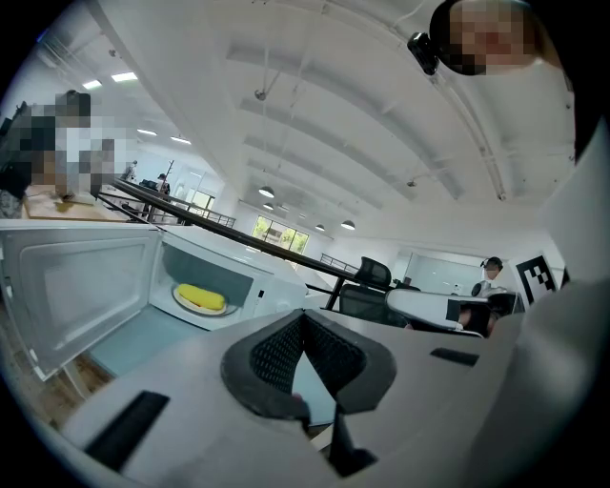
Between the round white plate located at x=188, y=304 and the spot at x=373, y=303, the one lying at greater depth is the spot at x=373, y=303.
From the look of it, the spot at x=352, y=355 is 0.2 ft from the camera.
Measured point to point, the round white plate located at x=188, y=304 and the spot at x=352, y=355 are 1.5 ft apart.
From where the picture was taken, the spot at x=419, y=225 is about 13.9 ft away.
Relative to the camera, the spot at x=278, y=128 sits at a depth of 10.4 ft.
The image puts the spot at x=432, y=274 at a depth of 13.9 ft.
